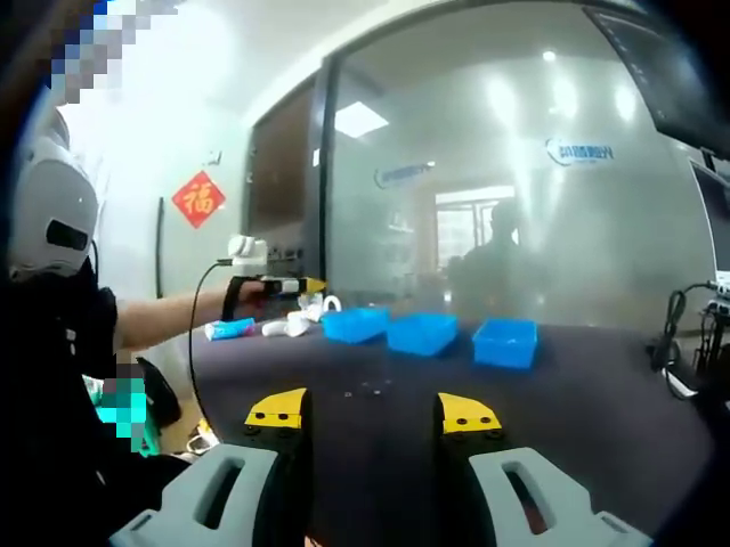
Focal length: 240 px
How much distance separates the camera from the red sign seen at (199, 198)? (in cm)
It's roughly 134.1 centimetres from the lens.
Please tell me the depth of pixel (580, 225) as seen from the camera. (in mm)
About 496 millimetres.
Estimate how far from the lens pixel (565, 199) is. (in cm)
The camera is 51.5 centimetres from pixel (565, 199).
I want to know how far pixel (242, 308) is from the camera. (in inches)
About 14.7 inches from the camera.
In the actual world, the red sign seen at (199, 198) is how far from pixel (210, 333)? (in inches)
They're about 55.1 inches apart.
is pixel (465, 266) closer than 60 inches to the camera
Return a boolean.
True
